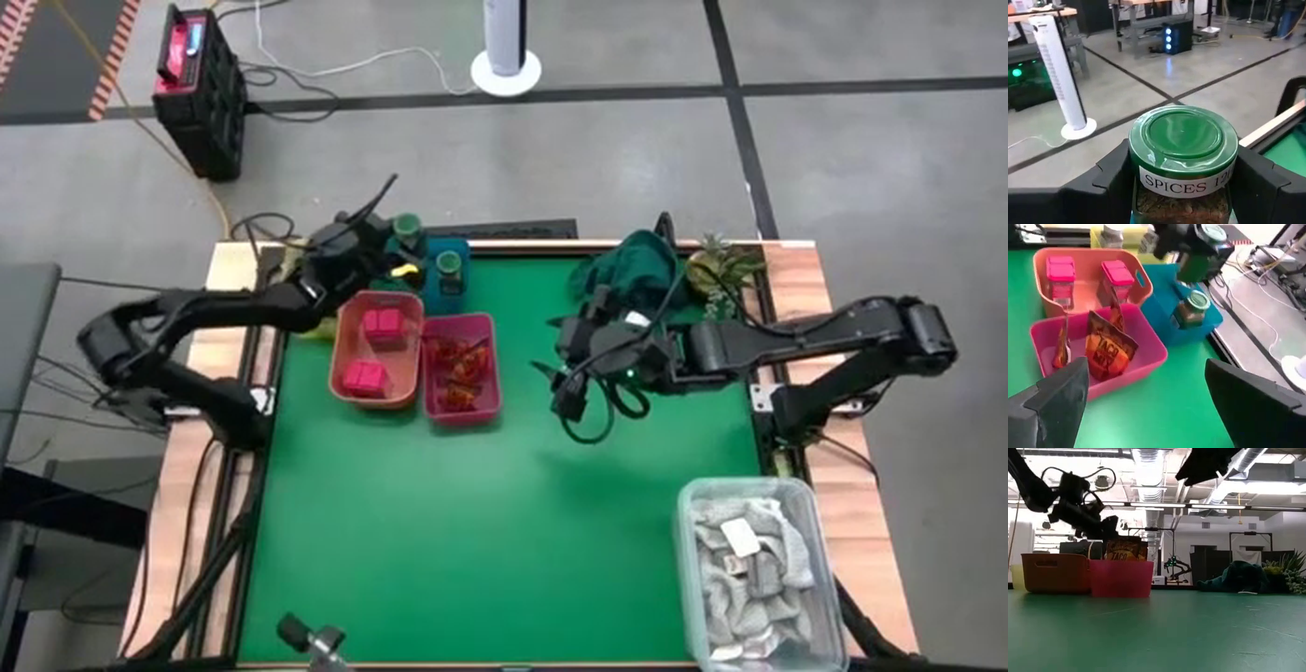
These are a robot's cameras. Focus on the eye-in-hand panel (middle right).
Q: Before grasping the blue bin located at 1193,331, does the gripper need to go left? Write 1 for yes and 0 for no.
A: 0
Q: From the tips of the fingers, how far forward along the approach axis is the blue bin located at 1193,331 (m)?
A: Approx. 0.288 metres.
